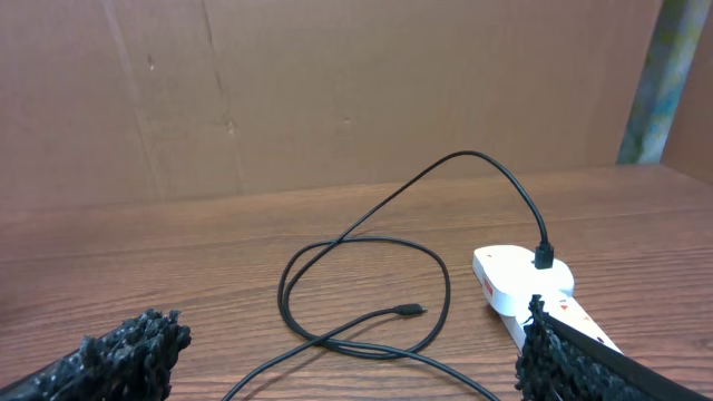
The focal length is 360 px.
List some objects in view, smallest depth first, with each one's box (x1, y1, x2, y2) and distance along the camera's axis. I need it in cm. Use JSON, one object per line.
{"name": "black cable", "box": [223, 150, 554, 401], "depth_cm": 30.0}
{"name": "white plastic device", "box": [473, 245, 621, 352], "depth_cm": 30.8}

